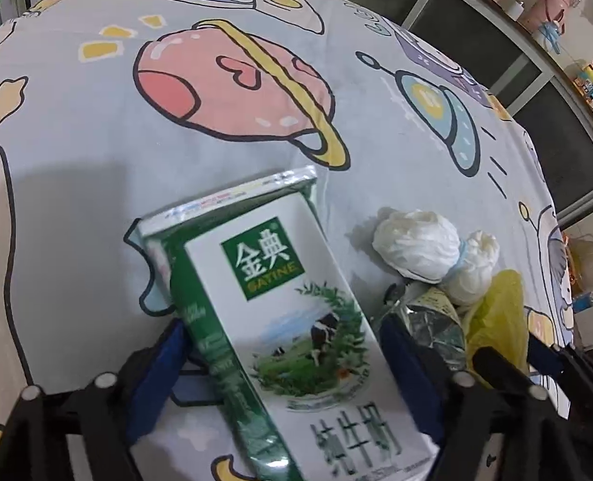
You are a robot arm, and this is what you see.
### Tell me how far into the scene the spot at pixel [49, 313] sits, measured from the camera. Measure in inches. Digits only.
3.6

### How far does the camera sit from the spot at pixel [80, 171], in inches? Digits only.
4.7

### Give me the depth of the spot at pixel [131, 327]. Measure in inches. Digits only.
4.1

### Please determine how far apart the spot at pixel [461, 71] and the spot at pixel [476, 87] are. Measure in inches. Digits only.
1.5

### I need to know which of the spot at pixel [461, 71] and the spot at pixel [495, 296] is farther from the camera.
spot at pixel [461, 71]

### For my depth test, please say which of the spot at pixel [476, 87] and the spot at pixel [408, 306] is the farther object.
spot at pixel [476, 87]

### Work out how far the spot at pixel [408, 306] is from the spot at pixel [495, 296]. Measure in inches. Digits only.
2.4

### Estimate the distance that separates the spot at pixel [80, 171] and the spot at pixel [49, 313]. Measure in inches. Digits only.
3.0

